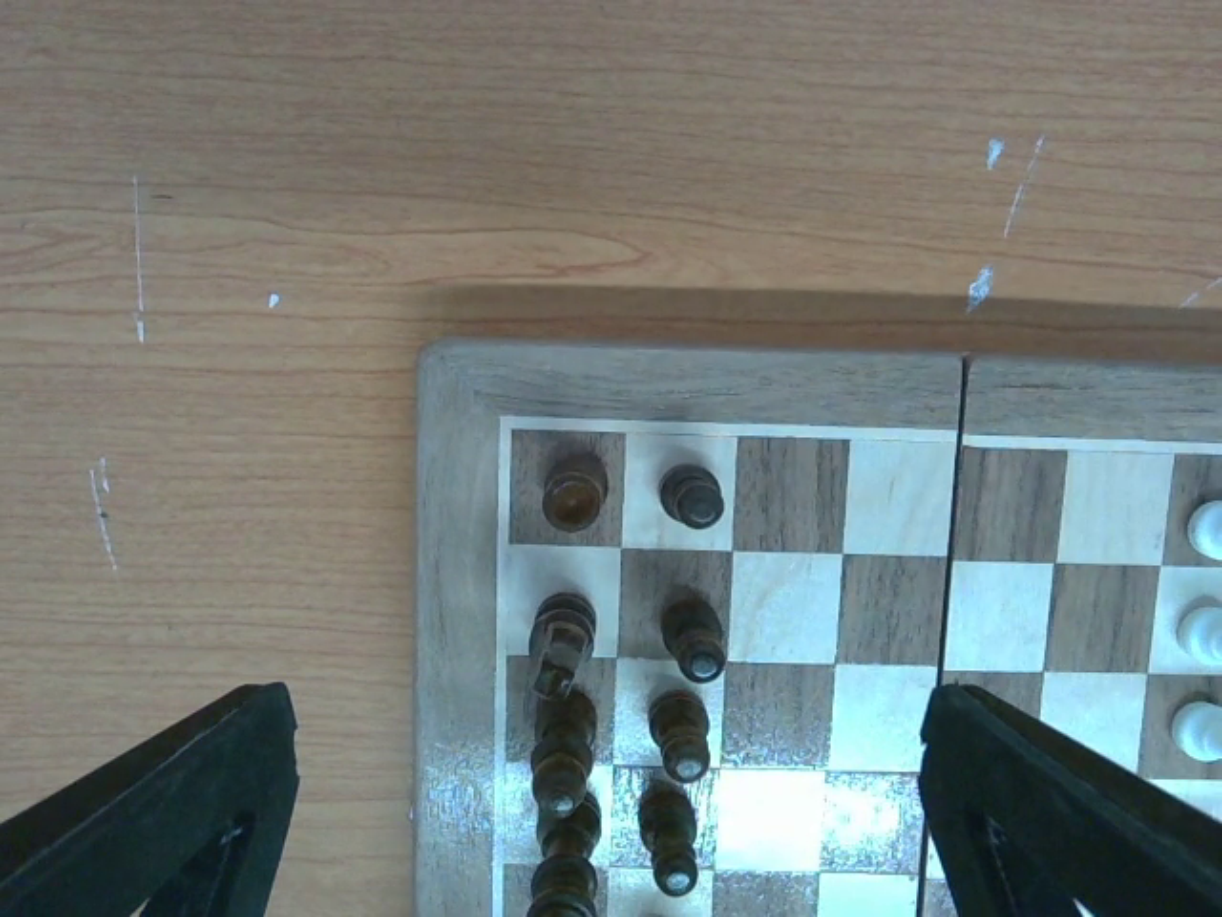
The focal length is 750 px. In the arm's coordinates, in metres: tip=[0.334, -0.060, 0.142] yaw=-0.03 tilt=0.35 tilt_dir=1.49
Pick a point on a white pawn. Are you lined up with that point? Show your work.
White pawn: at (1207, 520)
Where the gripper would land: (601, 558)
Gap right in the image ≈ 0.161 m
Gap up in the image ≈ 0.010 m
Image right, in the arm's axes = (cos(yaw), sin(yaw)) = (cos(-0.03), sin(-0.03)) = (1.000, -0.030)
Image up, in the arm's axes = (-sin(yaw), cos(yaw)) = (0.030, 1.000)
Move = gap right × image right + gap up × image up = 0.161 × (1.000, -0.030) + 0.010 × (0.030, 1.000) = (0.161, 0.005) m
Target = tip + move = (0.334, -0.060) + (0.161, 0.005) = (0.495, -0.055) m
Length of the move = √(0.161² + 0.005²) = 0.161 m
Lined up (within 0.02 m)? 0.161 ≥ 0.02, so no
